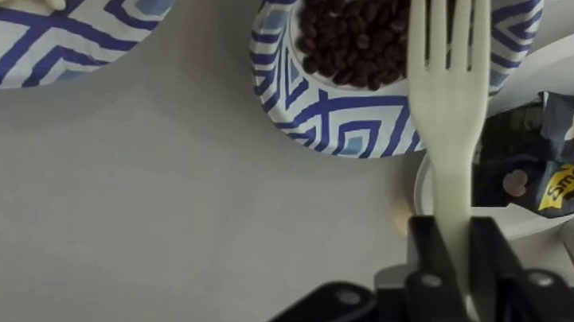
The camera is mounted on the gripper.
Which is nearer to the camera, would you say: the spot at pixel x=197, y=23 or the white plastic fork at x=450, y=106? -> the white plastic fork at x=450, y=106
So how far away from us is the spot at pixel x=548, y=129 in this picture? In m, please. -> The spot at pixel x=548, y=129 sits about 0.320 m away.
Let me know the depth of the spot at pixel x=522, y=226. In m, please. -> Around 0.496 m.
